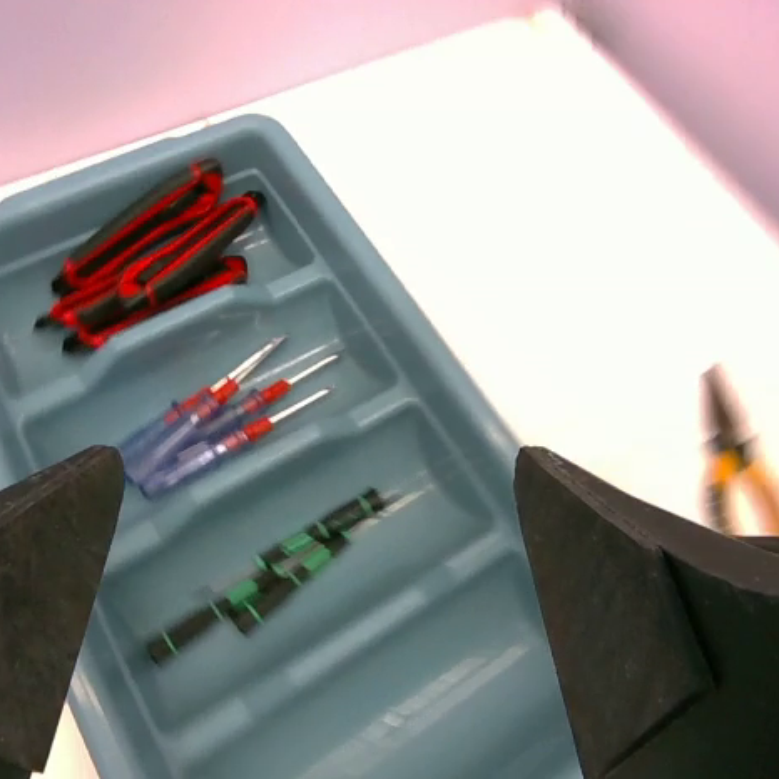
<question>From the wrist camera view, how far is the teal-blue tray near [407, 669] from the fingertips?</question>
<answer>Distance is 32.2 cm.</answer>
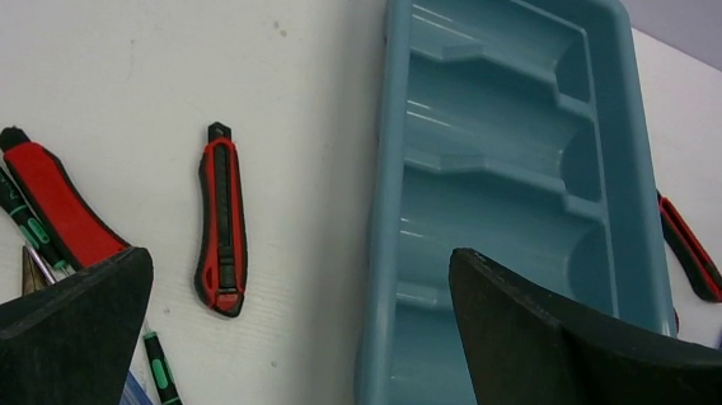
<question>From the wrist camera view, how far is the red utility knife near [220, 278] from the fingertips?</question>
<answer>Distance is 23.5 cm.</answer>
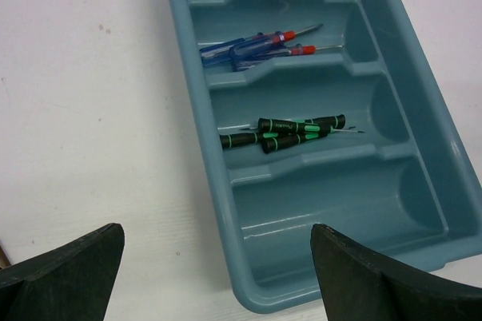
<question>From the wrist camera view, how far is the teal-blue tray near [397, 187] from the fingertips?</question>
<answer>Distance is 34.4 cm.</answer>
